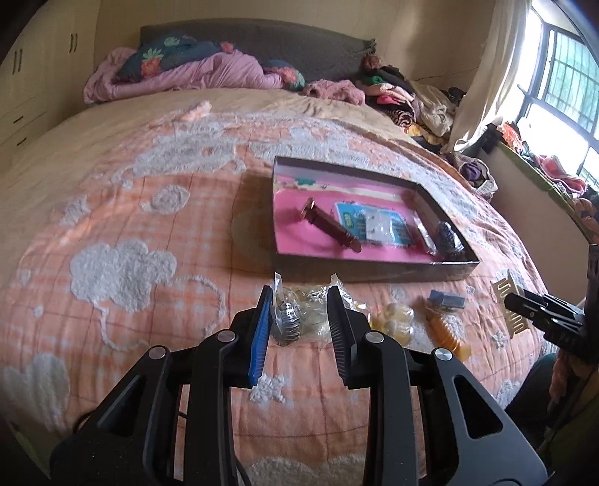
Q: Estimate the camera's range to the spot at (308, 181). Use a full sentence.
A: In camera coordinates, the spot at (308, 181) has a depth of 39.7 cm.
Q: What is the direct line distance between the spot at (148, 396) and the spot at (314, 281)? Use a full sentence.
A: From the spot at (148, 396) to the spot at (314, 281) it is 20.4 cm.
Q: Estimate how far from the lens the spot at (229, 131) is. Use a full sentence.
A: Measured from the camera, the spot at (229, 131) is 51.8 cm away.
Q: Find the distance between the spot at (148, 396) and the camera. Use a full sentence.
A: The distance between the lens and the spot at (148, 396) is 4.4 cm.
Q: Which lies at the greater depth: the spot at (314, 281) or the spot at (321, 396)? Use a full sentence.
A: In this photo, of the spot at (314, 281) and the spot at (321, 396), the more distant one is the spot at (314, 281).
